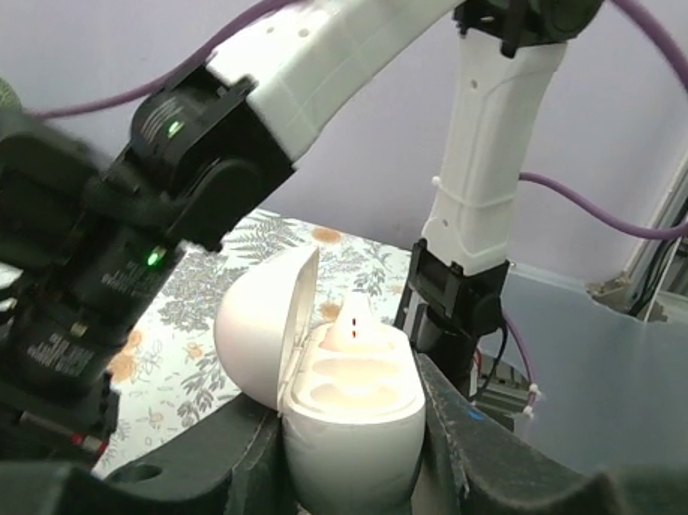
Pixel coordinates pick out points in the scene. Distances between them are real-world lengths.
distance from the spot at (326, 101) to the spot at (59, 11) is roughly 27in
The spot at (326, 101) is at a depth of 13in.
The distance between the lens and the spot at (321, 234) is 32in.
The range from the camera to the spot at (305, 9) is 13in.
